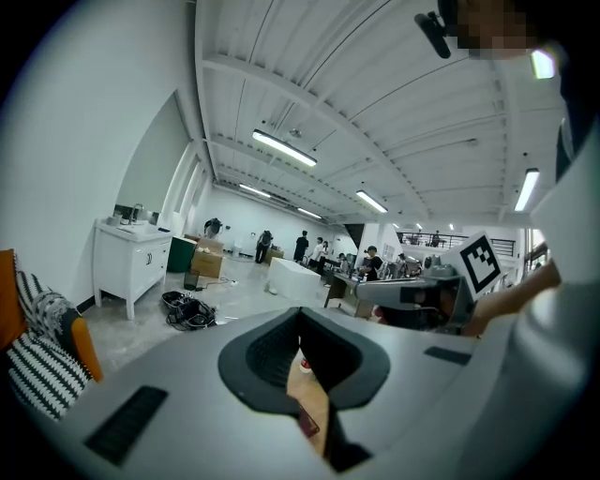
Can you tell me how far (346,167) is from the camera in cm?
262.7

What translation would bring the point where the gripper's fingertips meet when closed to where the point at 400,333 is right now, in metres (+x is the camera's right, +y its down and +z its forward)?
(0.050, 0.000, -0.049)

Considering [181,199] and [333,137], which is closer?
[333,137]

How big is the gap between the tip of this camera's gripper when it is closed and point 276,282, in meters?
3.005

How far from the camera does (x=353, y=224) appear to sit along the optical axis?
16.417 ft

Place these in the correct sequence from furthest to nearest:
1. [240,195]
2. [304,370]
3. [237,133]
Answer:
1. [240,195]
2. [237,133]
3. [304,370]

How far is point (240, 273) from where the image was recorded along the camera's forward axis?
3.360m

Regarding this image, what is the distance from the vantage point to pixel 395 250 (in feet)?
15.818

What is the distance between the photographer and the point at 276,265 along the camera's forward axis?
11.126 feet

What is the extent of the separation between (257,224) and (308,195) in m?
2.067

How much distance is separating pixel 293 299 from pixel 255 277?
1235 millimetres

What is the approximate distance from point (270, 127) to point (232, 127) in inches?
32.09

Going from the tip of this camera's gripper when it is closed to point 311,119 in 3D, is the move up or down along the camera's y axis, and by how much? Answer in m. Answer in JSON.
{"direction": "up", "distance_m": 1.781}

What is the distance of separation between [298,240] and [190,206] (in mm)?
3588

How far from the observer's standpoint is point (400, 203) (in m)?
3.246

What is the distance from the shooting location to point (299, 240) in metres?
4.778

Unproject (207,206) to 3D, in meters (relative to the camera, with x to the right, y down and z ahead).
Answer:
(-3.076, -1.130, 4.395)

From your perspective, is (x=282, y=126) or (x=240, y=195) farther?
(x=240, y=195)

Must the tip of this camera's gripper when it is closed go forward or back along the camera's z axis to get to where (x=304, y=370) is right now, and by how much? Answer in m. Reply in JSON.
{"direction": "forward", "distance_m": 0.464}

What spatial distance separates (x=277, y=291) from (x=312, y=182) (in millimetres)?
2746

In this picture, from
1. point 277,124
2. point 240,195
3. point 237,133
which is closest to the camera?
point 277,124

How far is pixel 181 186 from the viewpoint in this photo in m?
2.266

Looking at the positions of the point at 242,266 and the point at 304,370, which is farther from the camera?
the point at 242,266

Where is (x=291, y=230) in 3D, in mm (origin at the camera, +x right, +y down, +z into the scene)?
(-204, -336, 5185)

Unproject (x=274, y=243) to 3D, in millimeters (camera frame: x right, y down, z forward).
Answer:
(-815, 146, 5116)

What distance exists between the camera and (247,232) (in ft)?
15.989

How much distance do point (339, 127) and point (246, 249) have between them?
4.585m
